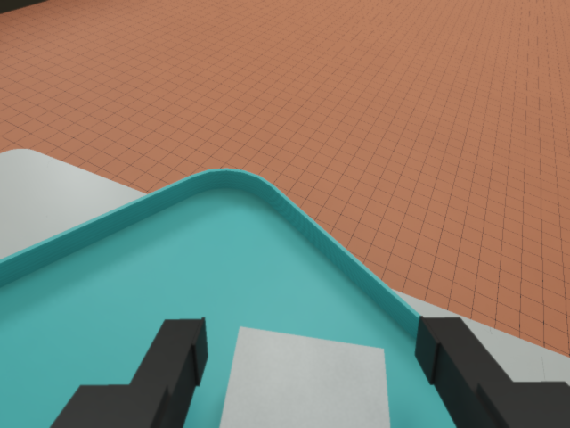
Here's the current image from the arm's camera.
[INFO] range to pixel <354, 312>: 18.3 centimeters
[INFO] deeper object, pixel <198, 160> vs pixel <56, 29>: pixel <56, 29>
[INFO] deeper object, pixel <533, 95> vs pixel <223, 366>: pixel <533, 95>
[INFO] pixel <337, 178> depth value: 25.6 centimeters
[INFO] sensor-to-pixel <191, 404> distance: 14.6 centimeters
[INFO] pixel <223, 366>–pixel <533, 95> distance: 42.7 centimeters
